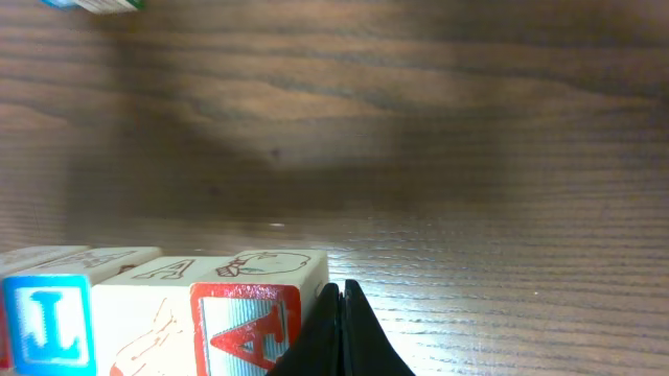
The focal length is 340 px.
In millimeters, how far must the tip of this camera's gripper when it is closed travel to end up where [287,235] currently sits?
72

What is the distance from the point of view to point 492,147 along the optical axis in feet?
0.48

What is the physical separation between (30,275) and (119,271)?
0.072 feet

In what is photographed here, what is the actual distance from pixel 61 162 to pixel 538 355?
0.855 ft

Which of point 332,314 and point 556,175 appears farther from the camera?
point 556,175

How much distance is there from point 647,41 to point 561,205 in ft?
0.24

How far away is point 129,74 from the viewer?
0.19 m

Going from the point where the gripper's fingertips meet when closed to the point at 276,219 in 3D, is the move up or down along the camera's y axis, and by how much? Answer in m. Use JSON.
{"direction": "up", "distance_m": 0.019}

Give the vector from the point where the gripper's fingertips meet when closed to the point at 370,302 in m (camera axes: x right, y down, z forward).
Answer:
(0.018, 0.018, 0.059)

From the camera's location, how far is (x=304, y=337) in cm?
6.4

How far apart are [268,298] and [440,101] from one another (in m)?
0.12

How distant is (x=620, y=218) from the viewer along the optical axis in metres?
0.14

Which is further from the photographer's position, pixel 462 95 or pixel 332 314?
pixel 462 95

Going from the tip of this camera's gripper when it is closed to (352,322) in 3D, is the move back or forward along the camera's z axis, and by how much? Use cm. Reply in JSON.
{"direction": "back", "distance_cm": 2.6}

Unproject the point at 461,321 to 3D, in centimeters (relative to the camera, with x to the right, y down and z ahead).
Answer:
(5.6, 5.8, 14.5)

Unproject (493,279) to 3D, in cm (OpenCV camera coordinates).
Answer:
(6.9, 4.0, 14.3)

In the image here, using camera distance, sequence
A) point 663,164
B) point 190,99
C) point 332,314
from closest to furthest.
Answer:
point 332,314 < point 663,164 < point 190,99

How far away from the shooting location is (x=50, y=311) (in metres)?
0.09

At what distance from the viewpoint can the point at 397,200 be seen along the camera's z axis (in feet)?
0.50

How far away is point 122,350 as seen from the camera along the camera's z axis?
8.9 cm

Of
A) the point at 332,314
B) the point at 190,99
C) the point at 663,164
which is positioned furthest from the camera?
the point at 190,99

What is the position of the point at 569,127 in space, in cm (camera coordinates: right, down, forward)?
(9.9, -2.5, 14.1)

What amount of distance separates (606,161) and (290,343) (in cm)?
14.3

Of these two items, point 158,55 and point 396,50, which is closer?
point 396,50

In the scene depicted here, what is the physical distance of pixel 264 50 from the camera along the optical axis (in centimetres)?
17.1

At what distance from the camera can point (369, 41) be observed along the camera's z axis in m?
0.16

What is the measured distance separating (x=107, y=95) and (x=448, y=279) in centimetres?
20.4
